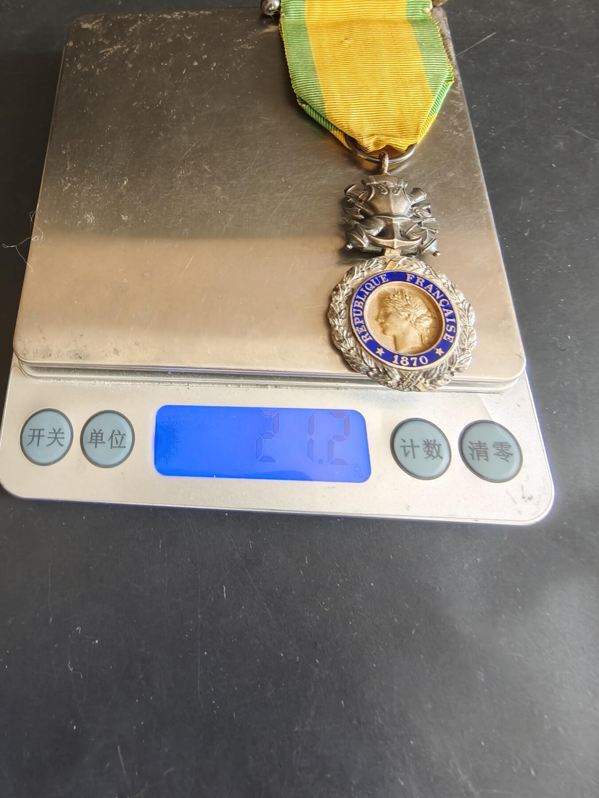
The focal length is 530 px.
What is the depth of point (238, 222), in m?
0.119
